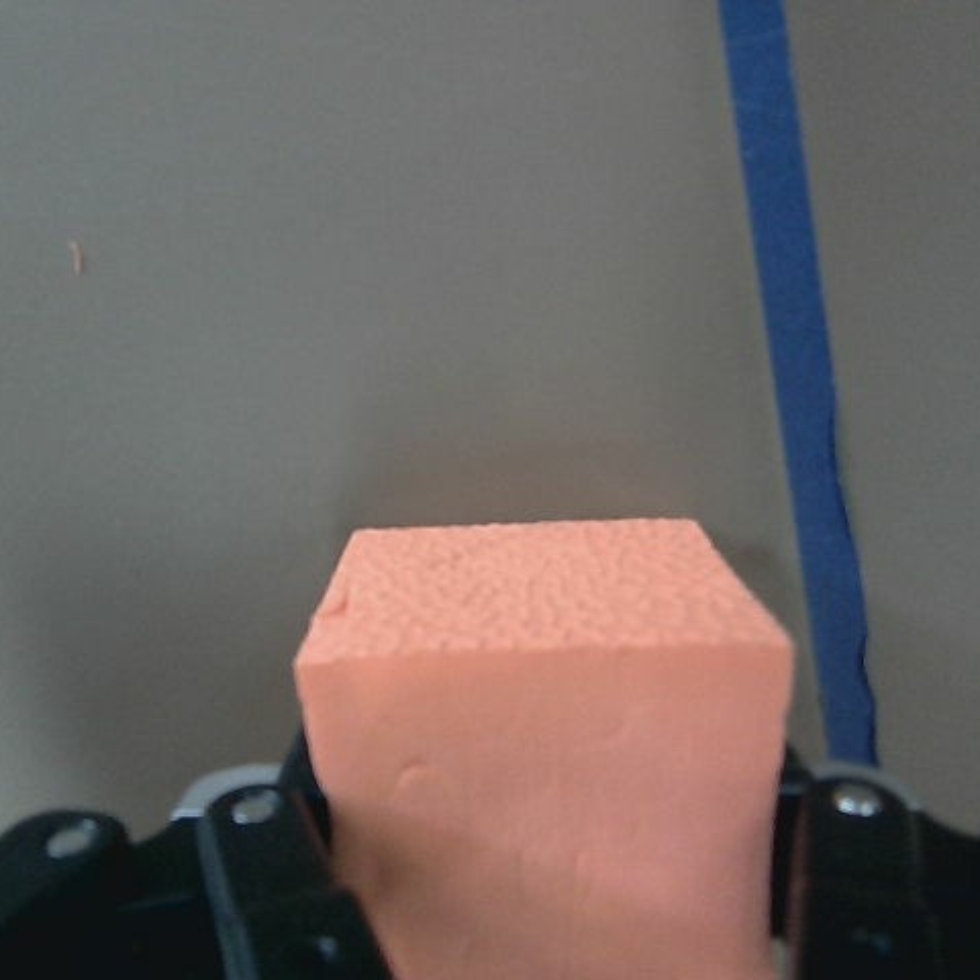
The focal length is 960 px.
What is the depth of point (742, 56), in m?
0.153
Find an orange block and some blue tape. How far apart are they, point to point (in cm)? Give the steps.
Orange block: at (546, 705), depth ≈ 11.2 cm
Blue tape: at (758, 52), depth ≈ 15.2 cm
Gap in the image plane ≈ 10.2 cm
Depth gap = 15.2 - 11.2 = 4.0 cm
Total distance = sqrt(gap in the image plane^2 + depth gap^2) = sqrt(10.2^2 + 4.0^2) = 11.0 cm
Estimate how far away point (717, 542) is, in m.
0.169
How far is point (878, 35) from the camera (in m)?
0.151
